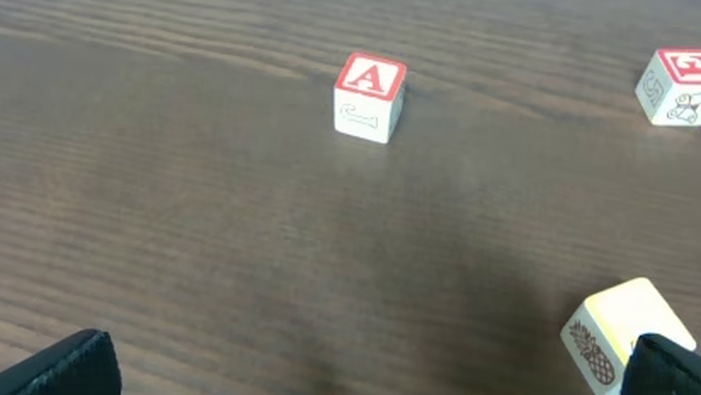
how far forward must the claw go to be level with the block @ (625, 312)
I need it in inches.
3.3 inches
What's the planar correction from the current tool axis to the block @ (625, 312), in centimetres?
Right 9.4 centimetres and down 6.3 centimetres
